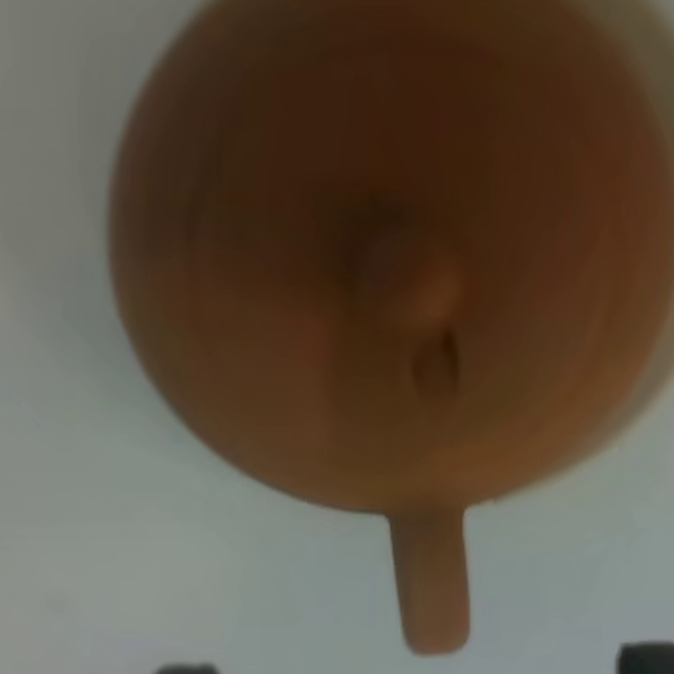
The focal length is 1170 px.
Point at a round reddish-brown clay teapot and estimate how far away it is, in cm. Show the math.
Position in the image: (418, 216)
Endpoints: (212, 8), (624, 420)
Apparent size = sqrt((624 - 212)**2 + (420 - 8)**2) = 583 px
Real size ~ 10.9 cm
Distance = focal length * real size / apparent size = 1170 * 10.9 / 583 = 21.9 cm
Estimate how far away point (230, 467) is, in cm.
23.8
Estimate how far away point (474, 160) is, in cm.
20.8
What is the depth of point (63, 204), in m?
0.222
